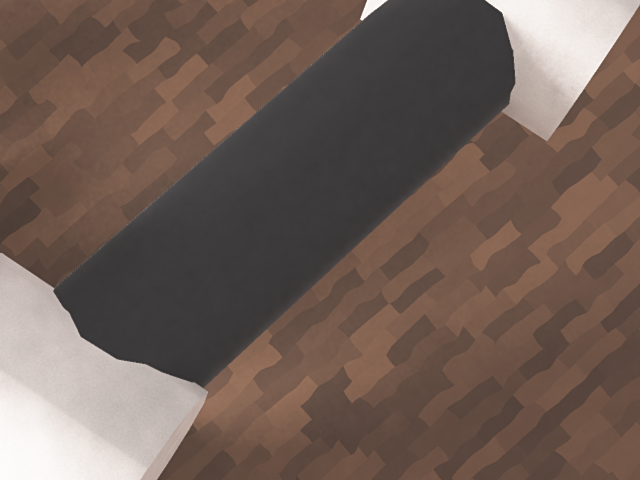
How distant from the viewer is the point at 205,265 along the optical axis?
0.82m

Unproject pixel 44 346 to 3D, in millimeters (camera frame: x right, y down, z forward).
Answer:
(-122, 47, 782)

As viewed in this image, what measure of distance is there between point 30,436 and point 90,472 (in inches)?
1.20

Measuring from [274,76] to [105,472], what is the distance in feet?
1.54

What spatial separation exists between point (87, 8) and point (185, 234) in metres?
0.41

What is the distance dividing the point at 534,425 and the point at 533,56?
347mm

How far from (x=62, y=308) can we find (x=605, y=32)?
0.987 feet

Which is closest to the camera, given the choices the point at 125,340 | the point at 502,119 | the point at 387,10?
the point at 125,340

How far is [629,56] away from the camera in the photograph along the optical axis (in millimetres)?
1189

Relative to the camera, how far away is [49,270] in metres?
1.16

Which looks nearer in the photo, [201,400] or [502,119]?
[201,400]

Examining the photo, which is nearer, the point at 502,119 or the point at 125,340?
the point at 125,340

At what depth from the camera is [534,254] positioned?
3.841 feet

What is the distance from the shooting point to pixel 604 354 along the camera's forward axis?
1.16 metres

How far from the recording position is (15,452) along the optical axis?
0.77m

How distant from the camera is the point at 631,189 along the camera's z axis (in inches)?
46.36

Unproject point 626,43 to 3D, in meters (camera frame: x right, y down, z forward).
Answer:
(0.206, -0.132, 1.190)

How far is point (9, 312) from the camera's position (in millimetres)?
785

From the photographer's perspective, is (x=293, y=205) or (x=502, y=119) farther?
(x=502, y=119)

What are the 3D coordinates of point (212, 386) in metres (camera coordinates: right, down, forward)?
(-0.070, 0.096, 1.156)

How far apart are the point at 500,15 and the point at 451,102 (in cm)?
5.2

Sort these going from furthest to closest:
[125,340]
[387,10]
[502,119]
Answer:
[502,119] → [387,10] → [125,340]

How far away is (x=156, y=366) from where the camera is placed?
0.80 metres
